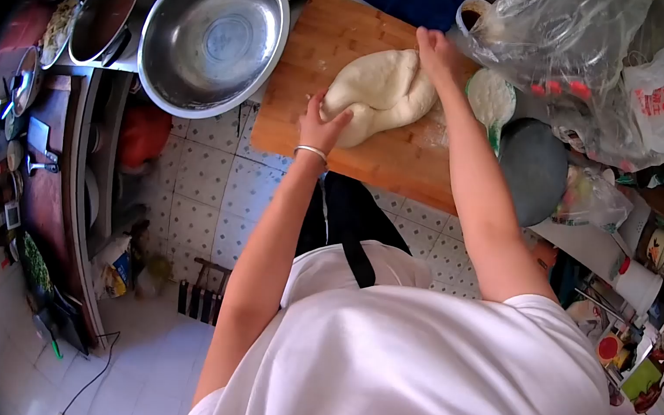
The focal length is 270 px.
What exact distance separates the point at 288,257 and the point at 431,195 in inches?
13.63

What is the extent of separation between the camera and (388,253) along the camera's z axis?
0.455m

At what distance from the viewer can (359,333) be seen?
0.211m

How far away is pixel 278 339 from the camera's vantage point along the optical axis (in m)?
0.237

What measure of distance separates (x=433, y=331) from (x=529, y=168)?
20.38 inches

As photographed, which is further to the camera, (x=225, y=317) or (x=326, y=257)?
(x=326, y=257)

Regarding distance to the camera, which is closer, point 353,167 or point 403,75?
point 403,75

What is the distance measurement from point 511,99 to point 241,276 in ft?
1.952

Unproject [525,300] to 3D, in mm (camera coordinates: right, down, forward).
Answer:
(178, 84, 188)

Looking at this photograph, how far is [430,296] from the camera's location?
0.827 feet

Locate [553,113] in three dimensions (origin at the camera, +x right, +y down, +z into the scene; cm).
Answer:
(51.6, -24.3, 44.4)

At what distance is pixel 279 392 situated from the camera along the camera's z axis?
7.03 inches

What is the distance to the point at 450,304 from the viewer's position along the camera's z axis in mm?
227

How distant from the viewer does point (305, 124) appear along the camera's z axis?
40.3cm

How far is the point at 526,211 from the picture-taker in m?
0.521

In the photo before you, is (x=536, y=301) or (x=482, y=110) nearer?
(x=536, y=301)

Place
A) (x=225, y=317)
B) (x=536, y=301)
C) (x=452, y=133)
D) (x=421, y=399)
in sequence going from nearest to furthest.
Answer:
(x=421, y=399), (x=536, y=301), (x=225, y=317), (x=452, y=133)

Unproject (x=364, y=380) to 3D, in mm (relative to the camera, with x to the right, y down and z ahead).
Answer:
(22, 132, 173)

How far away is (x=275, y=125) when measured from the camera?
48.5cm

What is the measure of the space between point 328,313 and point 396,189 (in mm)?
355

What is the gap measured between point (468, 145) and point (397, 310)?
0.245m

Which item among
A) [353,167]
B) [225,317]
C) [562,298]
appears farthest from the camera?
[562,298]

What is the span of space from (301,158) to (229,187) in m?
1.042
